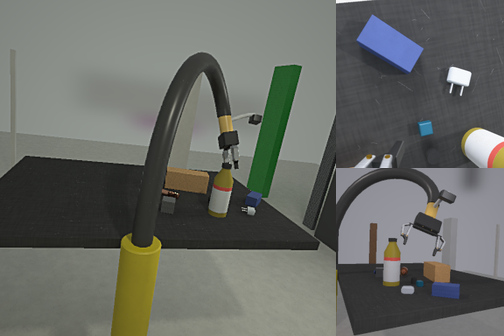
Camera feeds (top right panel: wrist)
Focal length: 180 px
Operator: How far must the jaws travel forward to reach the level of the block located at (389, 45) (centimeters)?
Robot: 9.8 centimeters
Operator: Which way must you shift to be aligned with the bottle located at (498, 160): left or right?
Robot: right
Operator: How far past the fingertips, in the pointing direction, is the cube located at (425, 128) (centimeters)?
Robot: 9.5 centimeters
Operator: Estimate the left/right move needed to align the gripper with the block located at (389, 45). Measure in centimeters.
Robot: 8.7 centimeters to the left
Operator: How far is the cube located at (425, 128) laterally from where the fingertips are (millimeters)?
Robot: 45 millimeters to the left
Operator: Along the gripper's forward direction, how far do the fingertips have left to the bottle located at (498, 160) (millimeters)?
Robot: 30 millimeters
